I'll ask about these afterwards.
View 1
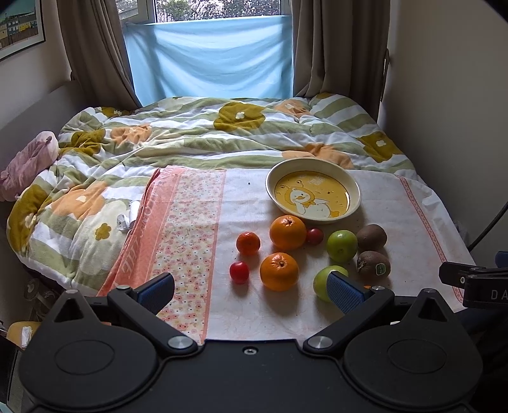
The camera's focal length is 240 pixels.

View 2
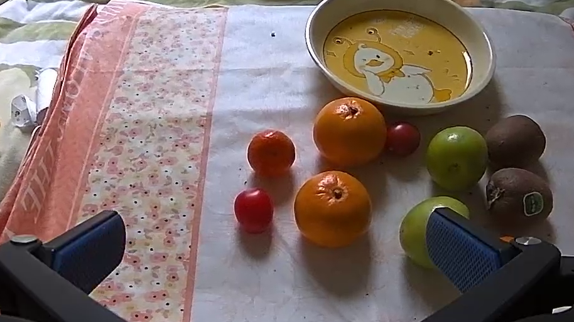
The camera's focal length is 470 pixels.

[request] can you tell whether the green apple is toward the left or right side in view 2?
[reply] right
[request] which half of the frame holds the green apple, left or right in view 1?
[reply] right
